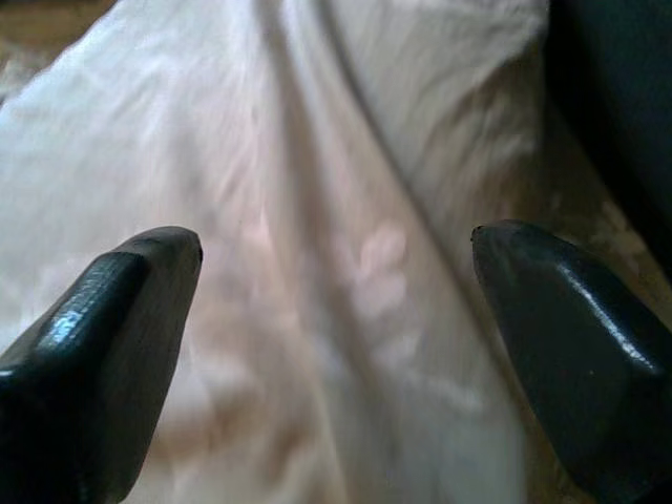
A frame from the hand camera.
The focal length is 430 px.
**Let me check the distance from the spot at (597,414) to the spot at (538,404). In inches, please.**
0.8

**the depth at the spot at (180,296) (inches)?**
3.6

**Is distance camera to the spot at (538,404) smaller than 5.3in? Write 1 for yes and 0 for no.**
1

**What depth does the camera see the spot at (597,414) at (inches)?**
2.5

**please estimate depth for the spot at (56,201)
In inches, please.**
6.3

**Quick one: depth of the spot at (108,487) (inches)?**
2.5

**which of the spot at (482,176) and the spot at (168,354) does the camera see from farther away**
spot at (482,176)

